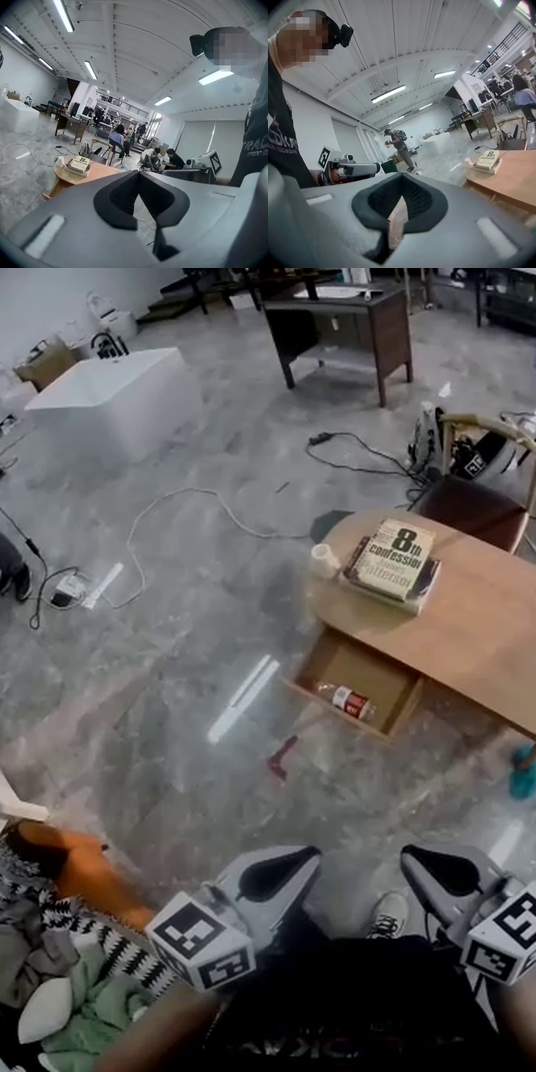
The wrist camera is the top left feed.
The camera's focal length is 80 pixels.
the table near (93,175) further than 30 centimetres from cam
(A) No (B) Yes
B
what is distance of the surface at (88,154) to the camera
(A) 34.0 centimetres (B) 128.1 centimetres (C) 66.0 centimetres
B
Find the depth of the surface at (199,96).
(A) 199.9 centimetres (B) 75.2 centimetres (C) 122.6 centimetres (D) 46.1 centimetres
A
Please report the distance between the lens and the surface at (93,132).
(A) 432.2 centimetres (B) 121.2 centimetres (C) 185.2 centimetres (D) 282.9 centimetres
A
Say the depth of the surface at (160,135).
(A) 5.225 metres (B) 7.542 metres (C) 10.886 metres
A
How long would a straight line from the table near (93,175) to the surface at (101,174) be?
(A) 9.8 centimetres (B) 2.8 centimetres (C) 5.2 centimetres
A
